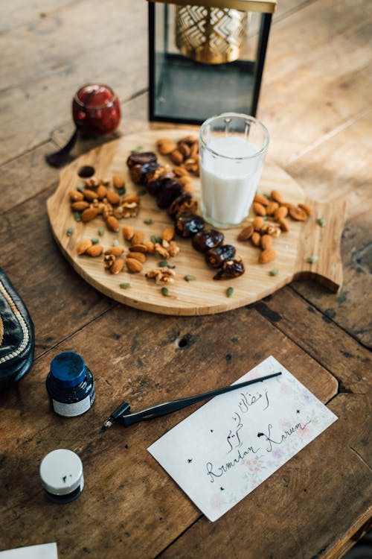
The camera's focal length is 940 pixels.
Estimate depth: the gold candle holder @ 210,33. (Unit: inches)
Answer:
It's roughly 47 in from the lens.
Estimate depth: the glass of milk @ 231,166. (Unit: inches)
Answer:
It's roughly 43 in from the lens.
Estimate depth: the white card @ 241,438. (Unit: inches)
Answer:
It's roughly 38 in from the lens.
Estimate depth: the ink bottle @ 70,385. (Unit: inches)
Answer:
It's roughly 36 in from the lens.
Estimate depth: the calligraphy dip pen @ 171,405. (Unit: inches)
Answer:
It's roughly 39 in from the lens.
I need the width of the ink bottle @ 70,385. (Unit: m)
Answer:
About 0.05 m, judging by the image.
